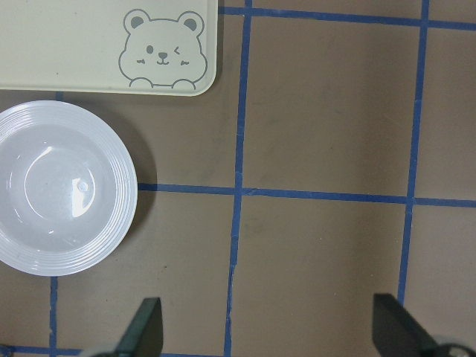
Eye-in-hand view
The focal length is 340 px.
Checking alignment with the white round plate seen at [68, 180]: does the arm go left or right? left
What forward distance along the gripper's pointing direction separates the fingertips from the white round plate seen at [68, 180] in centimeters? 30.6
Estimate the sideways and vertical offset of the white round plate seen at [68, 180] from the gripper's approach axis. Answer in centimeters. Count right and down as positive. -24.3, -2.8
